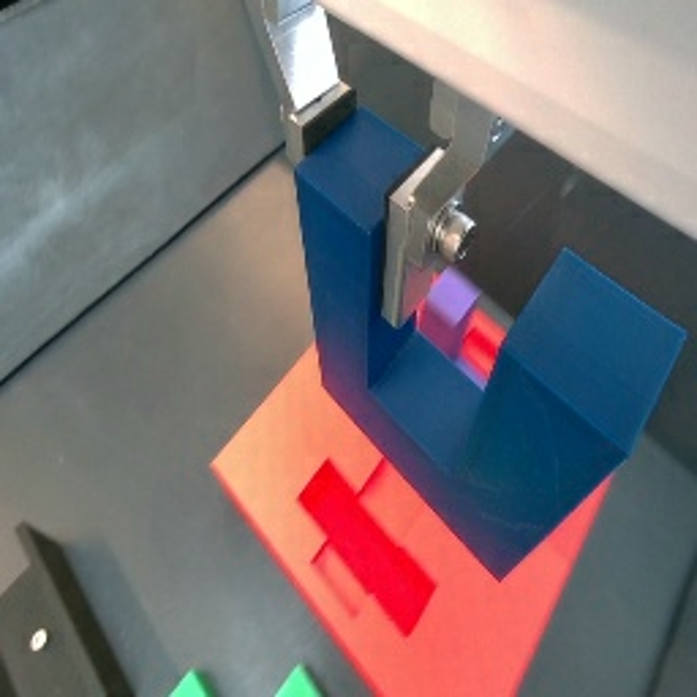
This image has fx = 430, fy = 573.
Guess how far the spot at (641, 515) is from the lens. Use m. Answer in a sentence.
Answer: From the lens, the spot at (641, 515) is about 0.361 m away.
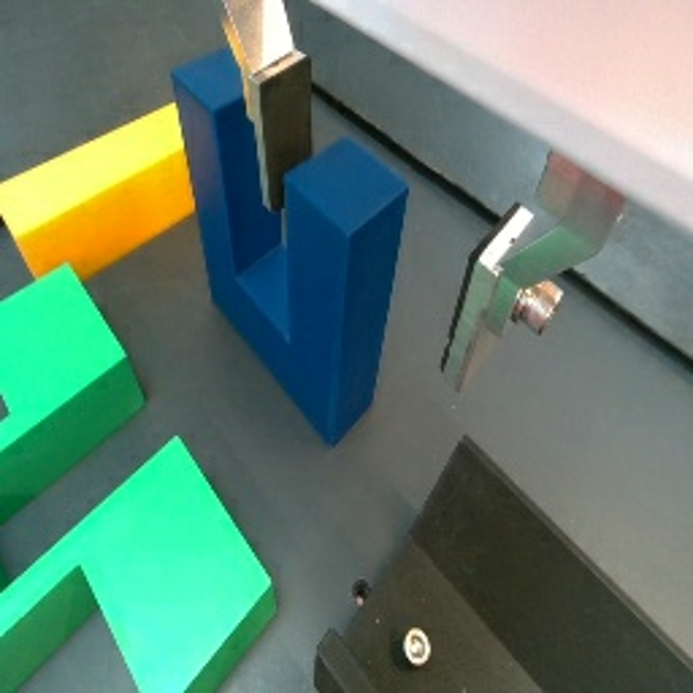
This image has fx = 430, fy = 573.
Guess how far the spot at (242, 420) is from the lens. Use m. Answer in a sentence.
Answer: From the lens, the spot at (242, 420) is about 0.209 m away.
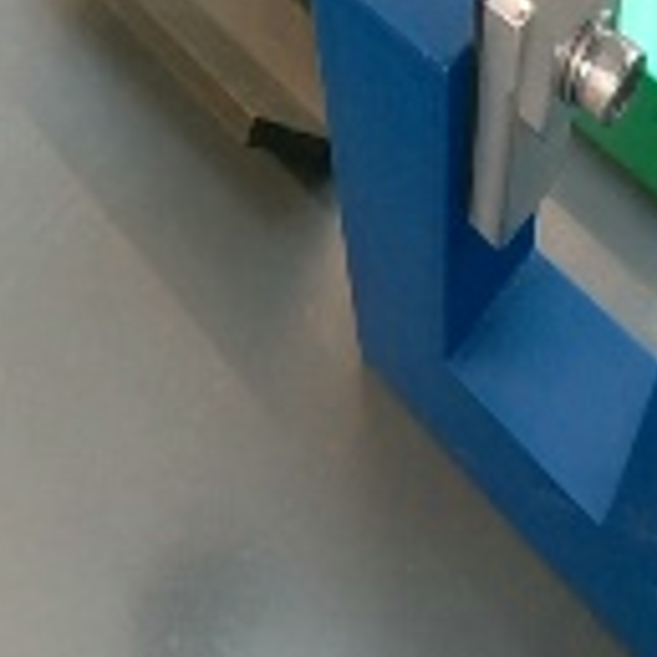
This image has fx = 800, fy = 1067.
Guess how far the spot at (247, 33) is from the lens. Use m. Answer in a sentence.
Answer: From the lens, the spot at (247, 33) is about 0.251 m away.
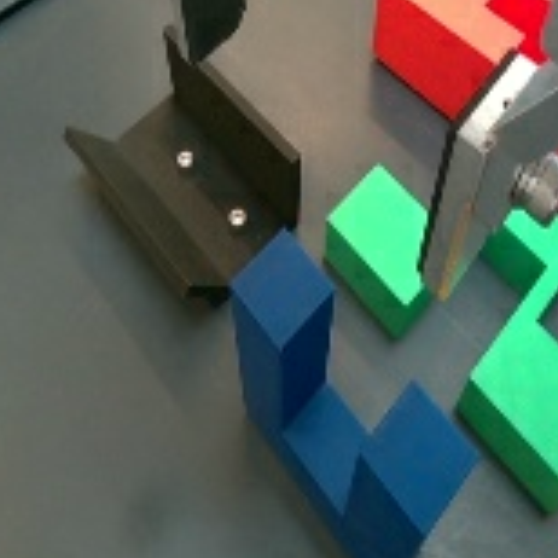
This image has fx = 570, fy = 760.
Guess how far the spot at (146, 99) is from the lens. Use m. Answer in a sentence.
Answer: From the lens, the spot at (146, 99) is about 0.403 m away.
